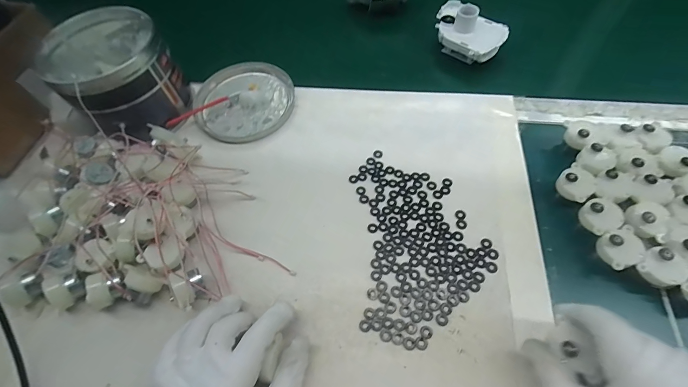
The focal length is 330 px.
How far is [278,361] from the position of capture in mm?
259

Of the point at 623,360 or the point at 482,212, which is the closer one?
the point at 623,360

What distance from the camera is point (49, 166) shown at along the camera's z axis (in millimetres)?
368

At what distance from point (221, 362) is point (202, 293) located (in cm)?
8.5

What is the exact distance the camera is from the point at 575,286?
29.8 cm

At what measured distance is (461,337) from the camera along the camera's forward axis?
28.2cm

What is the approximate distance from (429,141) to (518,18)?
61.9 centimetres

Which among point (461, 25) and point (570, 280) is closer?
point (570, 280)

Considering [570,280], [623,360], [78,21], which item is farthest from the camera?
[78,21]

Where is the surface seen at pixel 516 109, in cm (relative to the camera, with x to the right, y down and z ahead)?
(21.1, -10.3, 40.1)

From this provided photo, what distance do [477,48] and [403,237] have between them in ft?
0.896

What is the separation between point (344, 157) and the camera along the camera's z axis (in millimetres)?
382

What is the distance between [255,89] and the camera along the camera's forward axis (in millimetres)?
444

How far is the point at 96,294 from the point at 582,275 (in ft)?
1.450

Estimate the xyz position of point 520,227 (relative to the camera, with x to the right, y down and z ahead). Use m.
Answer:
(0.176, 0.034, 0.328)

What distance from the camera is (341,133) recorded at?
0.405m

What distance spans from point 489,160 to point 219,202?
0.993 feet

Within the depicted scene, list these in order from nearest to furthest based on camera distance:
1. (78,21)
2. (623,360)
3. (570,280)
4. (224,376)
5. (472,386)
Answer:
(623,360)
(224,376)
(472,386)
(570,280)
(78,21)

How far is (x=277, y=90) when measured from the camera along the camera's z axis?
17.56 inches

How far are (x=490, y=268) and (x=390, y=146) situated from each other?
6.86 inches

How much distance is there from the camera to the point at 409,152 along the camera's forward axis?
1.273 ft

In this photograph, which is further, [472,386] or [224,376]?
[472,386]

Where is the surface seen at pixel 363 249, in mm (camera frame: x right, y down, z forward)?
(20, 56, 328)
